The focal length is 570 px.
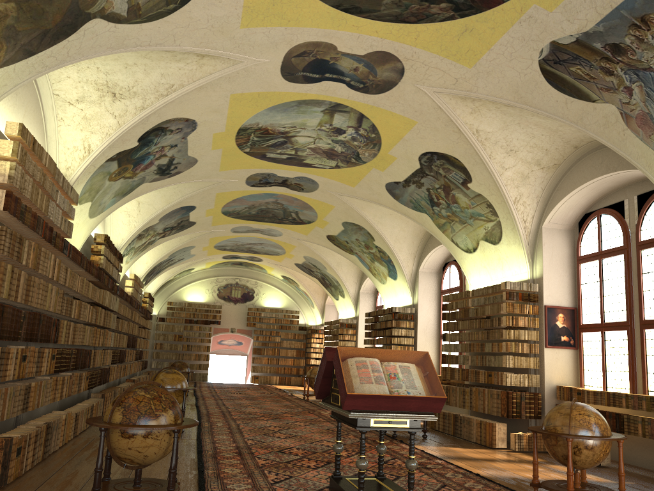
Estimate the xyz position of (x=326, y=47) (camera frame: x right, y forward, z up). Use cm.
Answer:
(-2, 1050, 388)

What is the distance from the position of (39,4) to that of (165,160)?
7.82 metres

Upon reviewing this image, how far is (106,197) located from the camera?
14111 millimetres

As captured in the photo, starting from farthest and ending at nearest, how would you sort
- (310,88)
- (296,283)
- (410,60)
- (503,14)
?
(296,283) > (310,88) > (410,60) > (503,14)

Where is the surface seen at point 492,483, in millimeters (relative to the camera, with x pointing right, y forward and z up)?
(2589, 8881, -3543)

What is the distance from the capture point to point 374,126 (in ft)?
44.8

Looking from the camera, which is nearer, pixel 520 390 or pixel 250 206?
pixel 520 390

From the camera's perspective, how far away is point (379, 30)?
9.89 m

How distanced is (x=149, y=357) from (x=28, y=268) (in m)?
28.0

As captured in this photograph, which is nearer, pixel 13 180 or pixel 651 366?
pixel 13 180

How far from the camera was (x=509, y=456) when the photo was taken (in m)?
11.8

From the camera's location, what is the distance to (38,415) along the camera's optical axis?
12186mm

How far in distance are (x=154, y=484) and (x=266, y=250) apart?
80.3 ft

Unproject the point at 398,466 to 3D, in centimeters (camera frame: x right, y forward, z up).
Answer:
(125, 988, -365)

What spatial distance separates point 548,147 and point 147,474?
33.8 ft

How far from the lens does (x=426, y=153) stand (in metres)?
14.1

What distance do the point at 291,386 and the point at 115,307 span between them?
18.8m

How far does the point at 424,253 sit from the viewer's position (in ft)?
68.9

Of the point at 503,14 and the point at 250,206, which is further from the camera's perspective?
the point at 250,206

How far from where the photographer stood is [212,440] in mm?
11774

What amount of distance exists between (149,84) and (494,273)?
10057 millimetres

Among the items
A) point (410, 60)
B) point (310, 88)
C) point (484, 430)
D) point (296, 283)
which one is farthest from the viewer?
point (296, 283)

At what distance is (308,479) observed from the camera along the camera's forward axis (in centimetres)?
844
